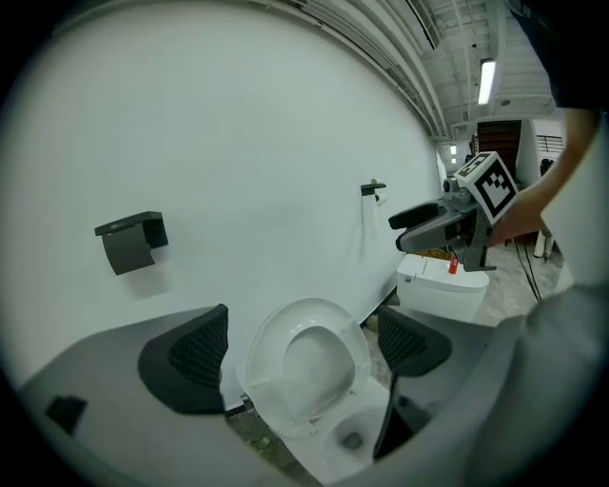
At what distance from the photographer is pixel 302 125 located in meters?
0.541

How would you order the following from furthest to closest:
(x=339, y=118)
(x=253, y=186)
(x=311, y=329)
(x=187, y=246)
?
1. (x=339, y=118)
2. (x=253, y=186)
3. (x=187, y=246)
4. (x=311, y=329)

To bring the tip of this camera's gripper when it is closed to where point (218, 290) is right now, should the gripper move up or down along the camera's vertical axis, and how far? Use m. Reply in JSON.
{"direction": "down", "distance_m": 0.116}

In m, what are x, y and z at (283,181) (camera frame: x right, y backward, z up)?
(-0.079, -0.529, 0.237)

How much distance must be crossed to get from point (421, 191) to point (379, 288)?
1632mm

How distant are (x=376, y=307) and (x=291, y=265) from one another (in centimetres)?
98.6

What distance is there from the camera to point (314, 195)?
0.622 meters

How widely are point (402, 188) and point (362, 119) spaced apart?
0.782 metres

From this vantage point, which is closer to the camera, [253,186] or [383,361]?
[253,186]

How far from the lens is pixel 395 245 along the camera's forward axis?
1.202m

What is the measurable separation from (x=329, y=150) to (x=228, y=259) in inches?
26.68

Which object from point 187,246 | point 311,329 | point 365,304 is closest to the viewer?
point 311,329

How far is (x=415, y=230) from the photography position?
158 mm

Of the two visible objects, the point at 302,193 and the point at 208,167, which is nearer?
the point at 208,167

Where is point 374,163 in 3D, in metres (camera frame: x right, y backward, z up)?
(0.509, -0.888, 0.565)

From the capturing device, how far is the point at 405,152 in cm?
126.8

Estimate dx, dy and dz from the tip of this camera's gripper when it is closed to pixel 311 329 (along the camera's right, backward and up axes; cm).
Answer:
(1.2, -20.5, -16.1)

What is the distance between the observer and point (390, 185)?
105.4 centimetres

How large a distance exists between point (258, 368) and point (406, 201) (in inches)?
68.63

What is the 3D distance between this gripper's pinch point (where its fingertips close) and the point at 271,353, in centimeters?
24.6

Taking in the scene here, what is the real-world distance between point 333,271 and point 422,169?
2.305 m

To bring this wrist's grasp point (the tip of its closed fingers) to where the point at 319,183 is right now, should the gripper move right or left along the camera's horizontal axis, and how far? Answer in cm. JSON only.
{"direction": "right", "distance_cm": 6.5}

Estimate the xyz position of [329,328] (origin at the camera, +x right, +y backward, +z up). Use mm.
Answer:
(67, -329, -223)

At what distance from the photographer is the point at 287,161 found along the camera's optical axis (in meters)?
0.530

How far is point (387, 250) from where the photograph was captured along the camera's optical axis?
1111 mm

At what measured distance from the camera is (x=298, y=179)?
56.7cm
